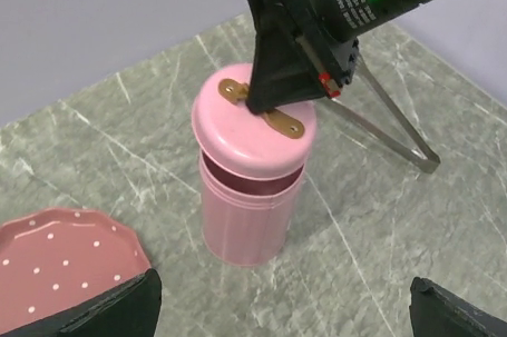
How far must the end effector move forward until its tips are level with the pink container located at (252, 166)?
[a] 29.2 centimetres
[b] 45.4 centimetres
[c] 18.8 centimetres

[c]

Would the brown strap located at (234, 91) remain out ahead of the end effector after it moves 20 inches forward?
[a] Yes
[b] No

[b]

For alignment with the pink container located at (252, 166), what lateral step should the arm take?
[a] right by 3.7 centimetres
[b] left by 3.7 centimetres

[b]

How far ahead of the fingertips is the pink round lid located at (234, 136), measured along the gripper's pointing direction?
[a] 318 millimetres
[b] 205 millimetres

[b]

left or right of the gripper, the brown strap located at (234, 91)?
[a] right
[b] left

[b]

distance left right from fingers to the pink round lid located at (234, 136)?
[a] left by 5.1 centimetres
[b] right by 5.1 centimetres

[a]

